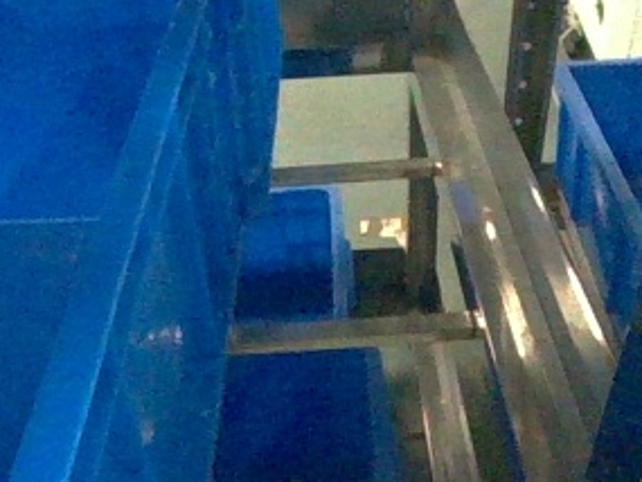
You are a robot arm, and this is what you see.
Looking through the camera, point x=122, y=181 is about three hundred twenty-nine millimetres away.
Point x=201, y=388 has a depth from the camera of three hundred eighty-eight millimetres.
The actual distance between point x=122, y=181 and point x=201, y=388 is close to one hundred six millimetres.
